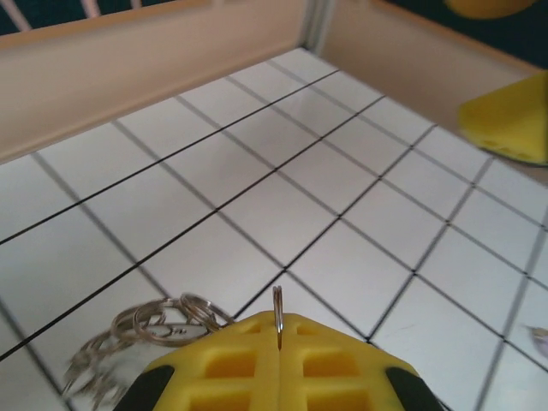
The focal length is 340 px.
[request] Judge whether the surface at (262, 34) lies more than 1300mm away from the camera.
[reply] no
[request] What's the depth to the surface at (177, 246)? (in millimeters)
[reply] About 336mm from the camera.
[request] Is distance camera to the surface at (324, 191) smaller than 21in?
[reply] yes
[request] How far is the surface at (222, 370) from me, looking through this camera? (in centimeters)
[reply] About 7.3cm from the camera.
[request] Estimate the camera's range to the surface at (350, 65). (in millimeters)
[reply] Roughly 687mm from the viewpoint.
